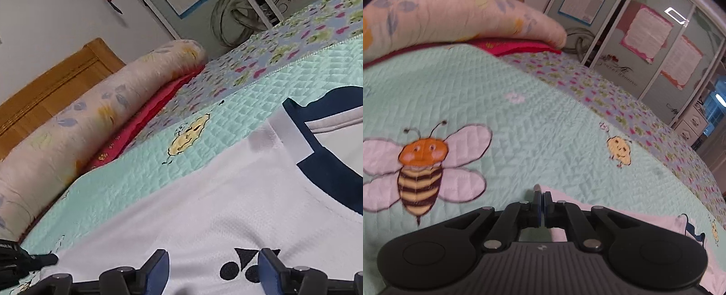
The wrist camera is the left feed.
the depth at the wooden headboard near (3, 113), in inches? Answer in JSON.
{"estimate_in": 45.8}
Which is at a greater distance from the camera, the white shirt near (254, 212) or the surface at (2, 88)? Answer in JSON.
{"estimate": "surface at (2, 88)"}
Who's closer to the camera, the surface at (196, 254) or the long floral pillow roll near (66, 149)? Answer in JSON.
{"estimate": "surface at (196, 254)"}
Of the black logo near (243, 265) and the surface at (147, 26), is the latter farther from the camera? Answer in JSON.
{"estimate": true}
